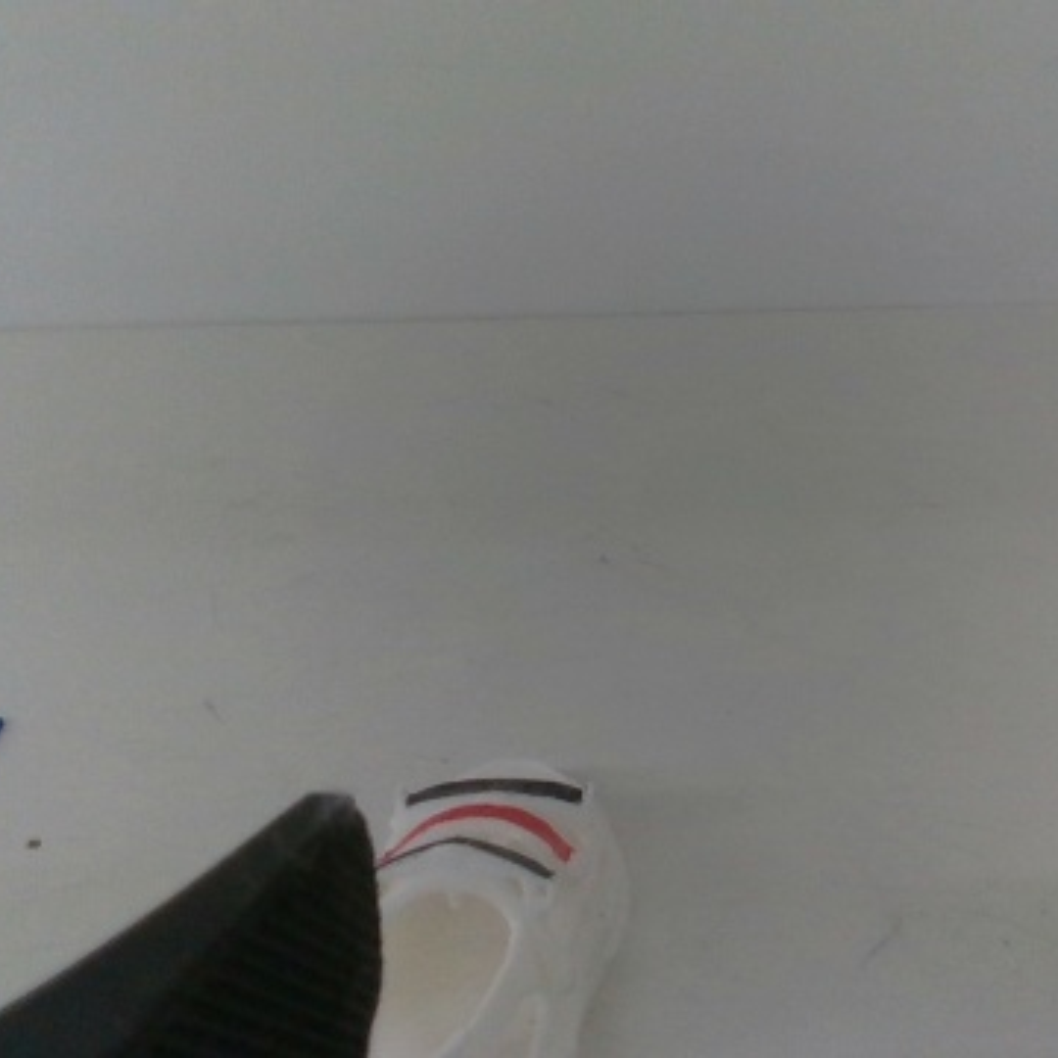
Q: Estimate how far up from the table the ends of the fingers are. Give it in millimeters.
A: 156
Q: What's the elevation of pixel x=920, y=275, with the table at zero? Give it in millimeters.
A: 15
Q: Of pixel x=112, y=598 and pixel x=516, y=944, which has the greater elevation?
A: pixel x=516, y=944
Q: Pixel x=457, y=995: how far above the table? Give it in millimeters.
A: 28
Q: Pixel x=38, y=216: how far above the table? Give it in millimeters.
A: 49
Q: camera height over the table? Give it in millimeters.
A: 244
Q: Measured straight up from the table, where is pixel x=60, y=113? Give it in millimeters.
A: 94
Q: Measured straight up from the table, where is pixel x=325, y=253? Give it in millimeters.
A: 31
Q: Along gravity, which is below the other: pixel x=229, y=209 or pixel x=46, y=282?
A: pixel x=46, y=282
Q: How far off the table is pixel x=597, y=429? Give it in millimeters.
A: 0
